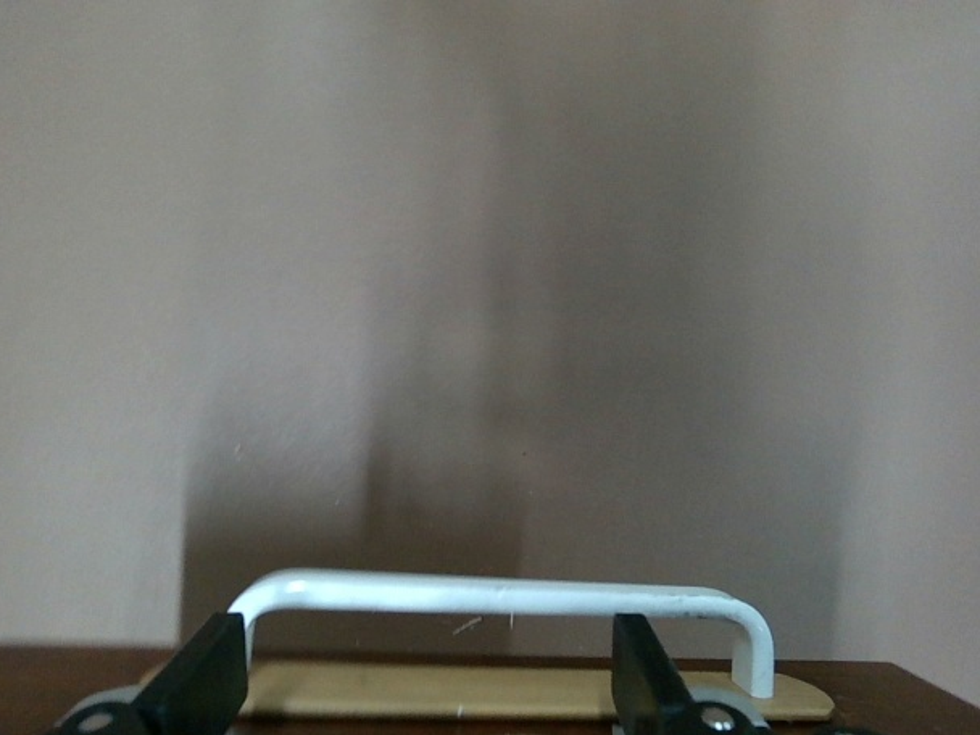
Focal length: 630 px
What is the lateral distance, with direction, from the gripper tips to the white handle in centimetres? 4.4 left
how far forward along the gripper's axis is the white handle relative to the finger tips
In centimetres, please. 2.6
